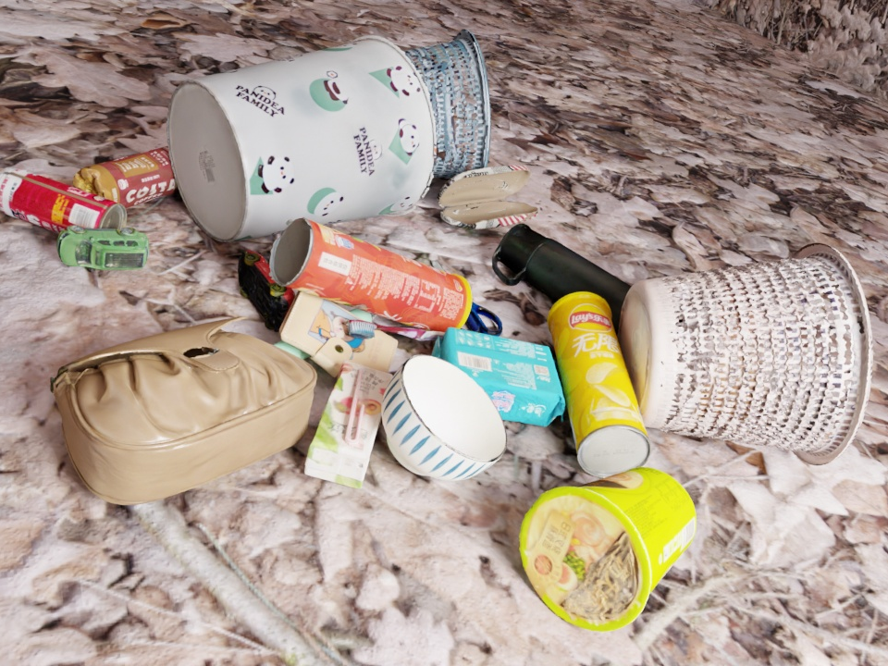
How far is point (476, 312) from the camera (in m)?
1.011
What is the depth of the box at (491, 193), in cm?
119.2
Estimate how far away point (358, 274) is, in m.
0.831
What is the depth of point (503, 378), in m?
0.834
